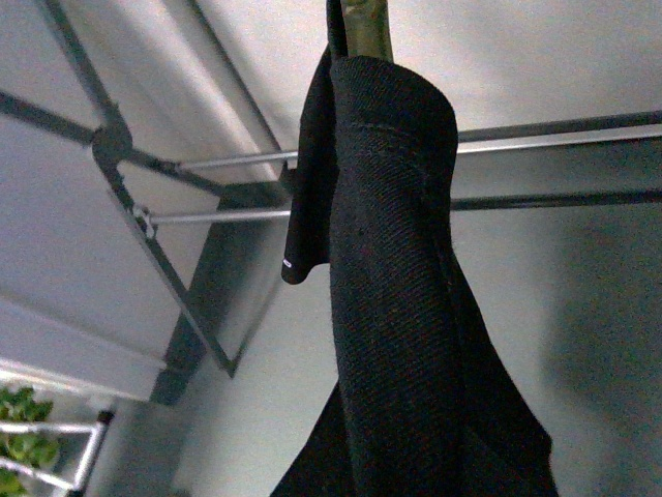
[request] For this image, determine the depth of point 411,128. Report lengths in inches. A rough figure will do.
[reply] 3 in from the camera.
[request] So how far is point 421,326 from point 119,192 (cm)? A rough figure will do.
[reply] My estimate is 105 cm.
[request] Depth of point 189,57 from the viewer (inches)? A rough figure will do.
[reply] It's roughly 46 in from the lens.
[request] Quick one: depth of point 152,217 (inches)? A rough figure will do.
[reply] About 39 in.
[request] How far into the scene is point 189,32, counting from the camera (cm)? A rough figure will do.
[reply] I'd estimate 113 cm.
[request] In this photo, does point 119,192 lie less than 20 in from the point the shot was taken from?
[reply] no
